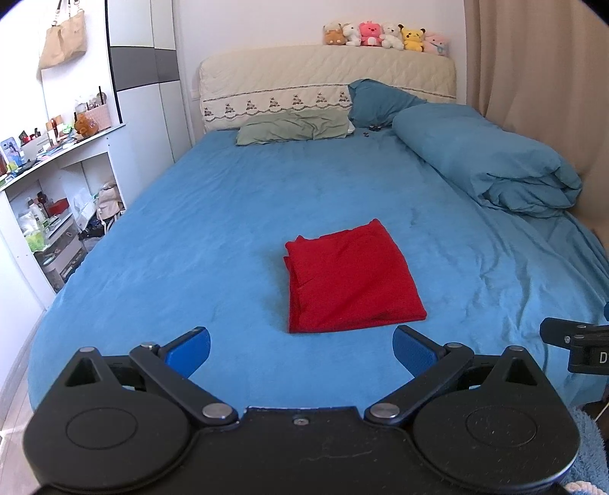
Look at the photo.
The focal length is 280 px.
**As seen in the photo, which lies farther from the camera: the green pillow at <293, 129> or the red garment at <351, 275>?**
the green pillow

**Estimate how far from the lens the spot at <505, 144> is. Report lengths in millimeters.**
662 millimeters

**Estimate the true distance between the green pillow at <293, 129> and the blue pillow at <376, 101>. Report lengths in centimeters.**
59.1 centimeters

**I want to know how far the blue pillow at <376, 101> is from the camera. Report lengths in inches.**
59.1 inches

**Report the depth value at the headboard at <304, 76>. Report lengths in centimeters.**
156.3 centimeters

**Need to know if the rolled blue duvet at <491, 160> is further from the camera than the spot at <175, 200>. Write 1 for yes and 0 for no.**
0

